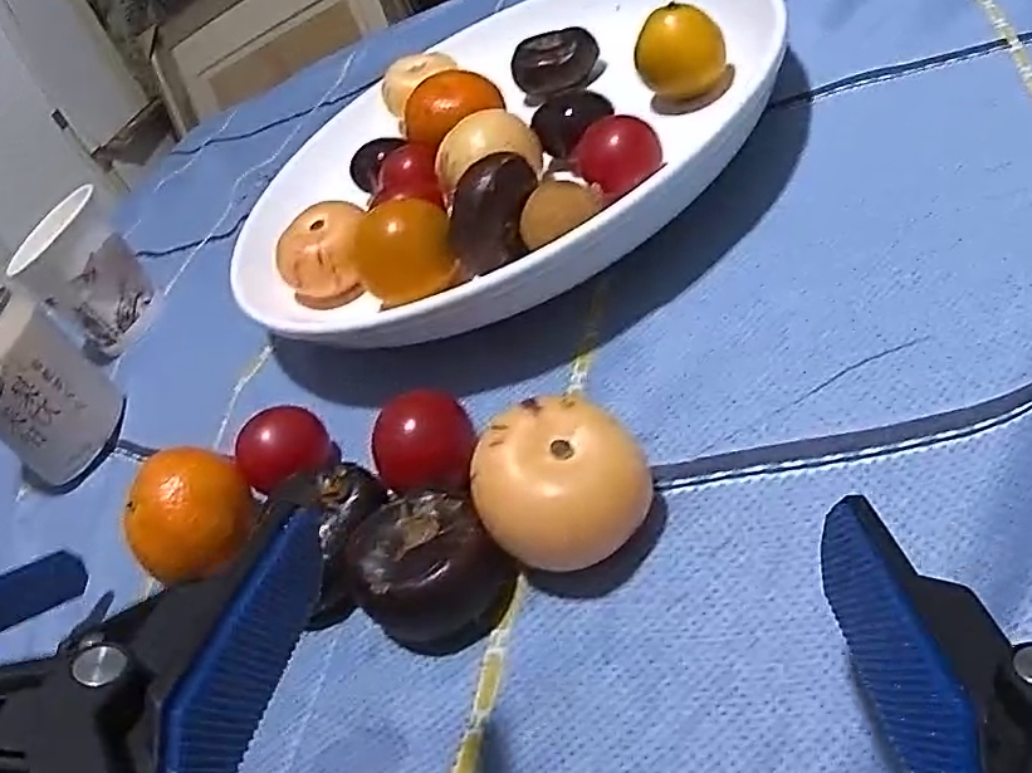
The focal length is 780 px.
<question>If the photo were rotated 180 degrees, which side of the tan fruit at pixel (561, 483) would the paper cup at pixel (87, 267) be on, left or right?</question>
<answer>right</answer>
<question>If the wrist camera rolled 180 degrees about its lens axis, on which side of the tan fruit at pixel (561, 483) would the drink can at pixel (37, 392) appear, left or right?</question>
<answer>right</answer>
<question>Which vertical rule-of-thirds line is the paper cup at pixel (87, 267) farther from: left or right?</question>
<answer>right</answer>
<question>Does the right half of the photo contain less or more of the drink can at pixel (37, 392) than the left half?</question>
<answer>less</answer>
